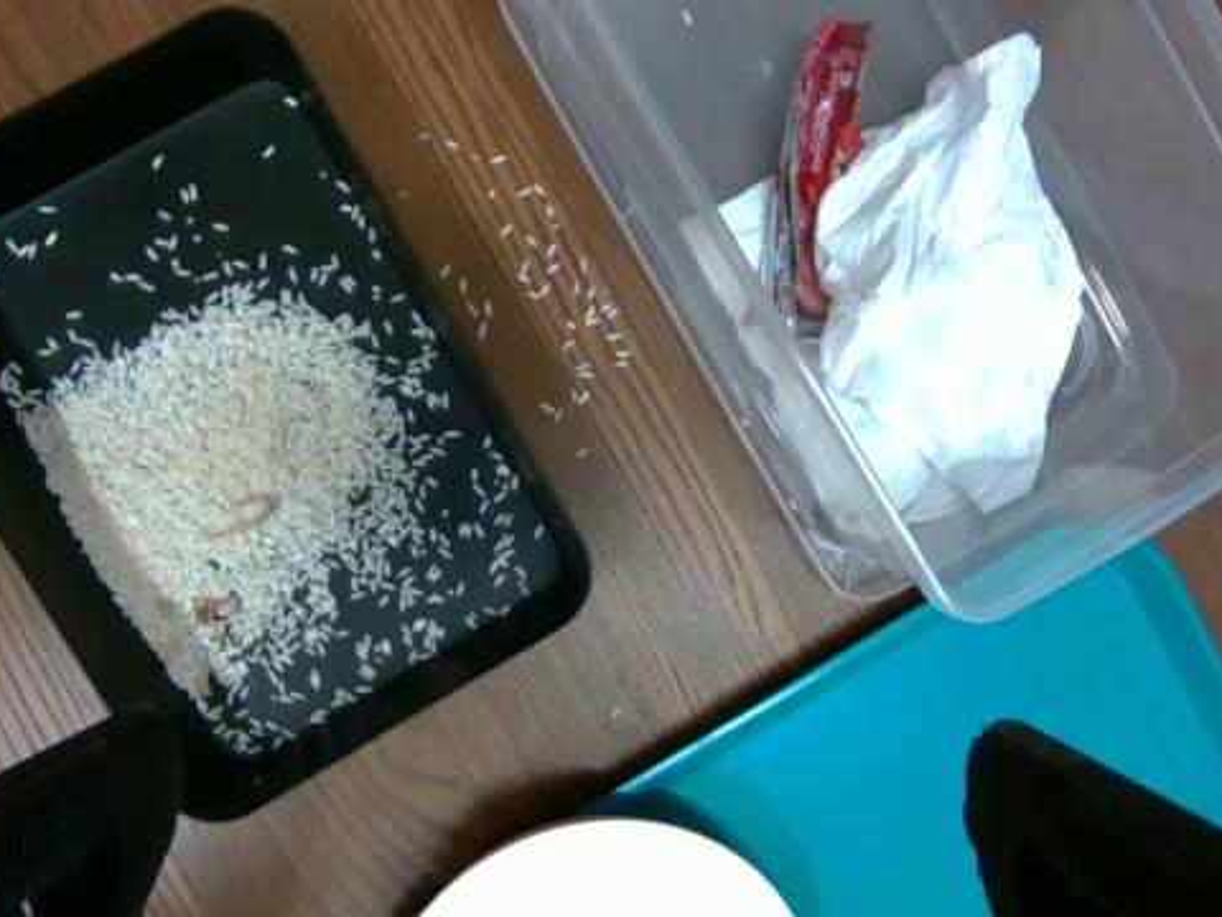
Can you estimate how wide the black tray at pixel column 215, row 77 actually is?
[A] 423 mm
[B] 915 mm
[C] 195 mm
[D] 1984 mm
C
